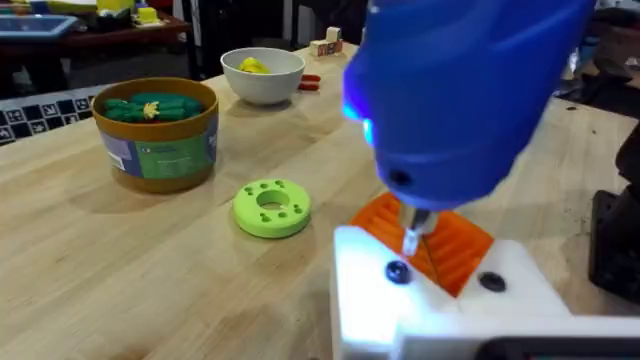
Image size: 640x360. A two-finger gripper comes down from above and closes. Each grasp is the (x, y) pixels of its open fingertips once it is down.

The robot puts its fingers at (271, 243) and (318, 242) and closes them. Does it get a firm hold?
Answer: No

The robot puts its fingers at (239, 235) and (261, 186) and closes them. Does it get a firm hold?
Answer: Yes

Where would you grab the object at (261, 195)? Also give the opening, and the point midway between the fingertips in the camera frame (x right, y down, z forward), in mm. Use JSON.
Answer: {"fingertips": [[232, 228], [313, 221]], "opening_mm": 90, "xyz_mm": [-49, 46, 407]}

